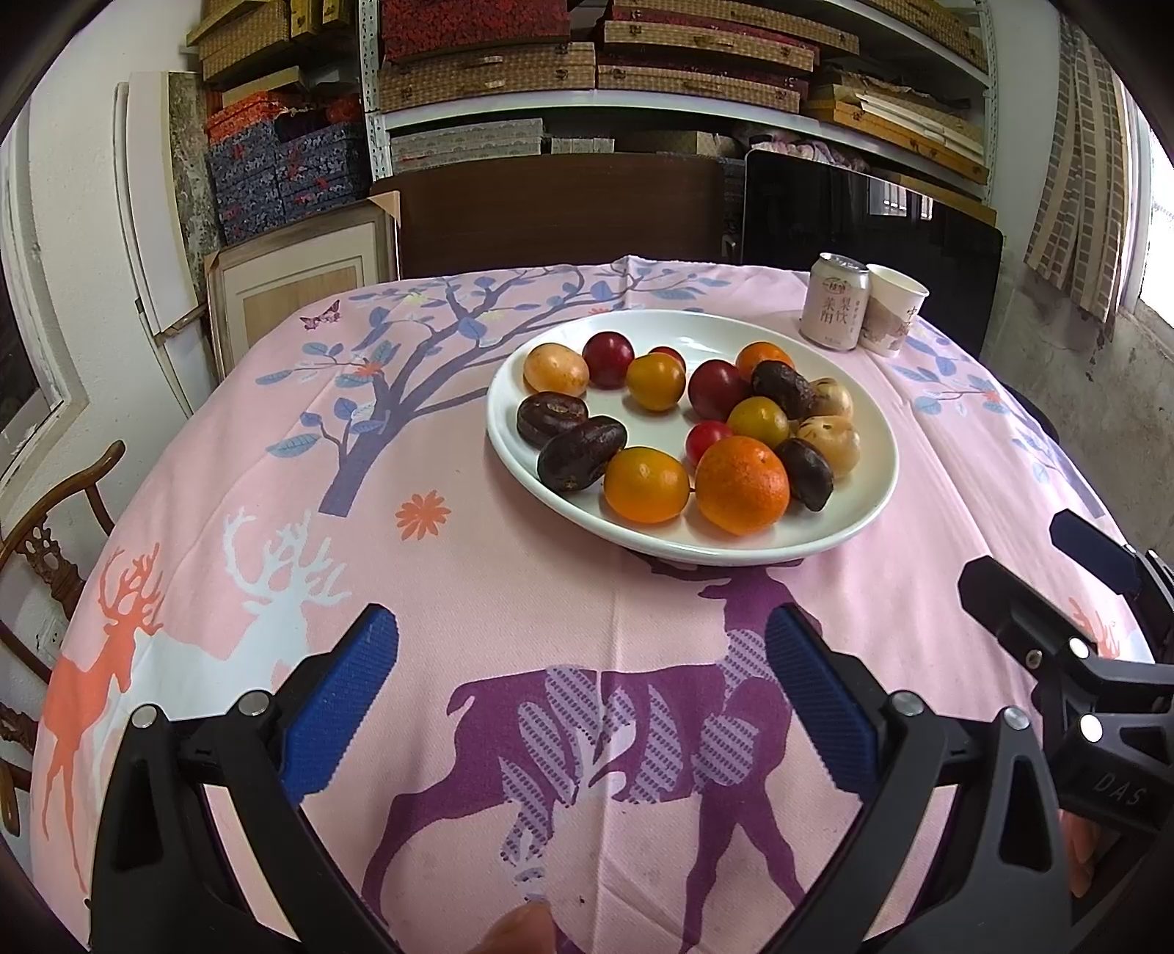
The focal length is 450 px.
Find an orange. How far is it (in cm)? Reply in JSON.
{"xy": [743, 488], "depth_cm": 19.0}
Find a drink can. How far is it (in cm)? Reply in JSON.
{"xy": [837, 289], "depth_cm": 34.9}
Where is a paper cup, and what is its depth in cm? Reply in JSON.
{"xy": [894, 296], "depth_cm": 33.6}
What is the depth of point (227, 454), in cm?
26.9
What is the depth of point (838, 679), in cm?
7.1
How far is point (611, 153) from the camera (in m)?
0.878
